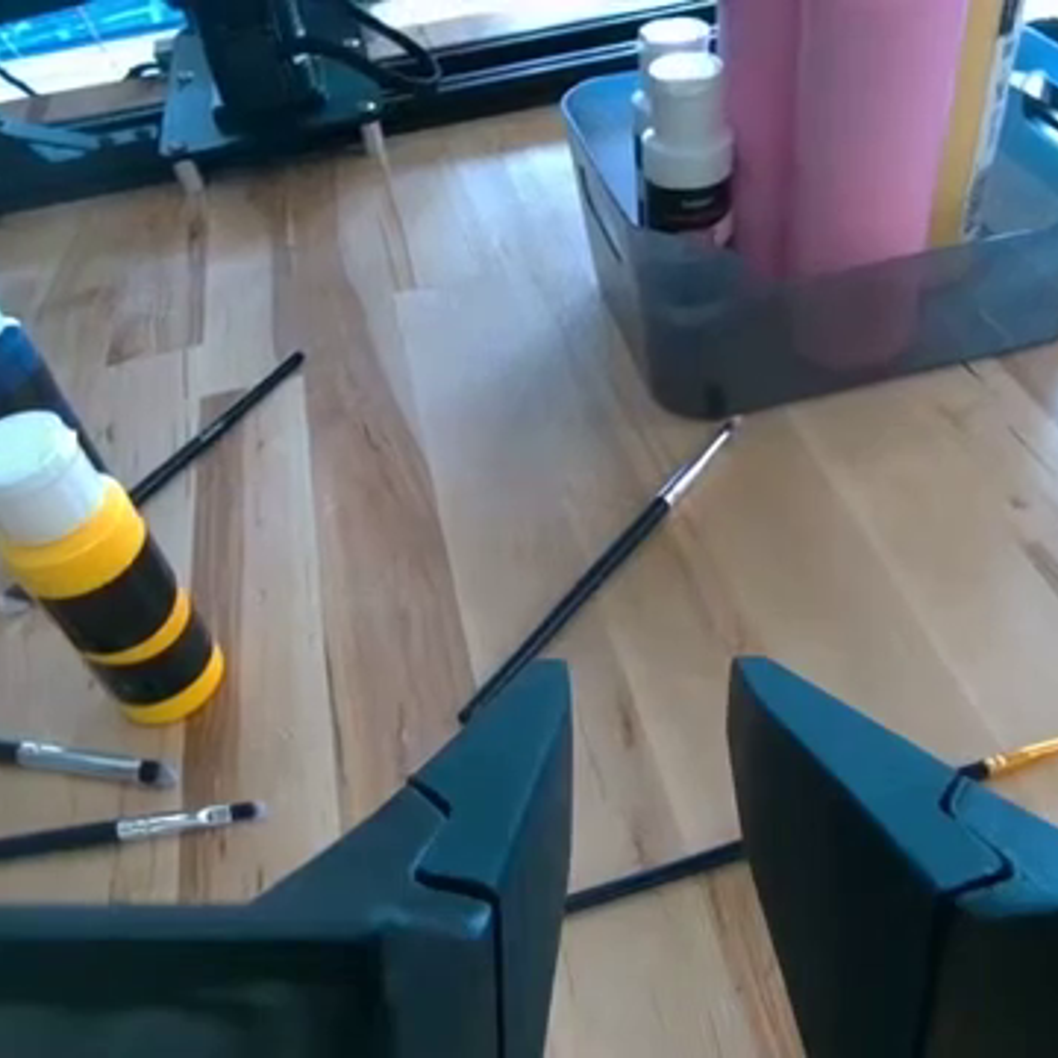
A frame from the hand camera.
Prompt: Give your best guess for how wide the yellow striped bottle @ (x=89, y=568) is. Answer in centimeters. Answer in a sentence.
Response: The estimated width of the yellow striped bottle @ (x=89, y=568) is 3.2 cm.

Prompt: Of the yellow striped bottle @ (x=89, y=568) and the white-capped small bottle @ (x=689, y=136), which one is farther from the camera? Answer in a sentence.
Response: Of the two, the white-capped small bottle @ (x=689, y=136) and the yellow striped bottle @ (x=89, y=568), the farther is the white-capped small bottle.

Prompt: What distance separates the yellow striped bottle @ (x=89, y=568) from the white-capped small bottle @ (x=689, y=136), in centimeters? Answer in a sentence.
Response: Taking depth into account, the yellow striped bottle @ (x=89, y=568) and the white-capped small bottle @ (x=689, y=136) are 23.7 cm apart.

